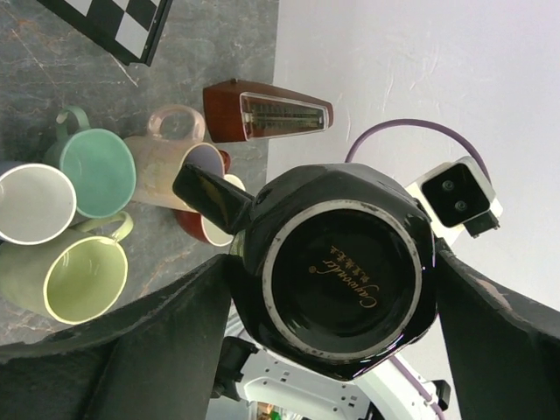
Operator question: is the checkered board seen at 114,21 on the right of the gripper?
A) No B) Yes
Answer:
A)
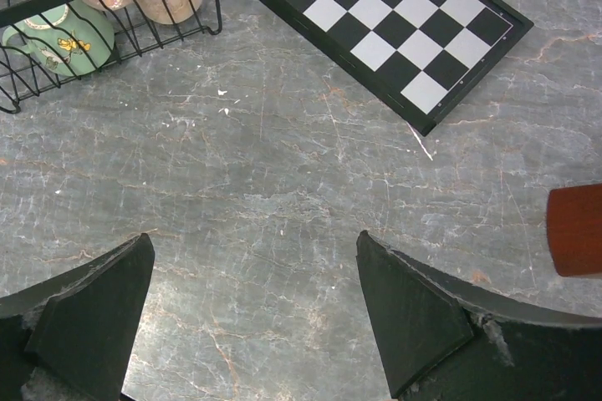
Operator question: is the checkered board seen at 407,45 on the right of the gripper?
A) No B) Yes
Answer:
B)
